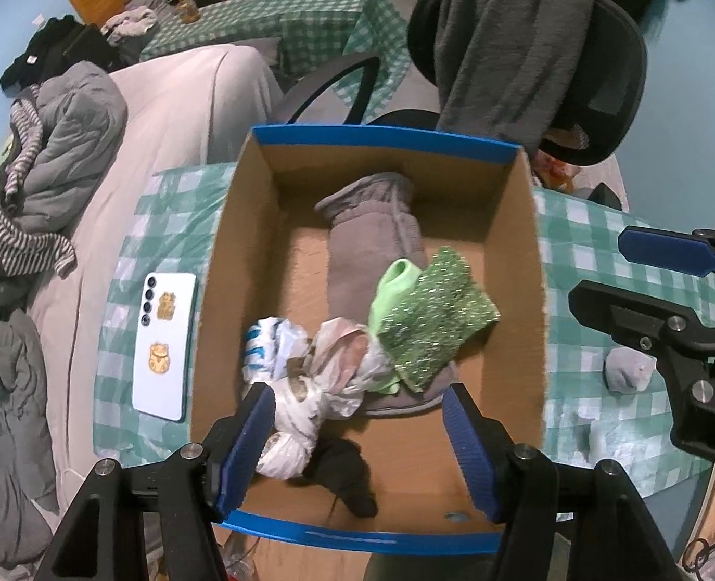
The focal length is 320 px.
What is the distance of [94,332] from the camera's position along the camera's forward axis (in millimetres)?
569

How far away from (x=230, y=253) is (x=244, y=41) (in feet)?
4.676

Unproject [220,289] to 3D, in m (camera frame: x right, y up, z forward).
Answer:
(-0.101, 0.001, 0.221)

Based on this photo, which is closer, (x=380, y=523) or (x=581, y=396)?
(x=380, y=523)

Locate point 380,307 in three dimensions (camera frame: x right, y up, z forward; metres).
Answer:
(0.016, -0.012, 0.226)

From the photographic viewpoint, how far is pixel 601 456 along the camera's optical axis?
23.9cm

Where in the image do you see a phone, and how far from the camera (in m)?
(163, 349), 0.295 m

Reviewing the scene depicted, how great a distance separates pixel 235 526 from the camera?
0.156 m

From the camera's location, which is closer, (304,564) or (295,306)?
(295,306)

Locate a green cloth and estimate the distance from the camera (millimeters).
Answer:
(431,318), 232 millimeters

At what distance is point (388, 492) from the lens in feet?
0.846

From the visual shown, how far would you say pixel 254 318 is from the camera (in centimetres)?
28.3

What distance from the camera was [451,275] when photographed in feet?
0.818

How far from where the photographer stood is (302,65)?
4.031 ft

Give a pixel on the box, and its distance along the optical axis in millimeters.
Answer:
(233, 286), 242 millimeters

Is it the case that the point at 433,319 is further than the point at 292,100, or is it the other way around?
the point at 292,100

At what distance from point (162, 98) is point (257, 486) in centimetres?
108.2

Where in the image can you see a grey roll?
(369, 250)

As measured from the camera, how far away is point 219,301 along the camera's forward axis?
0.219m

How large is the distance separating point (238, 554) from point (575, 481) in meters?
1.205

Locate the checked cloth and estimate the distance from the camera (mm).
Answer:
[587, 245], 312 mm

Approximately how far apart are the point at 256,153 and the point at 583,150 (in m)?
0.576
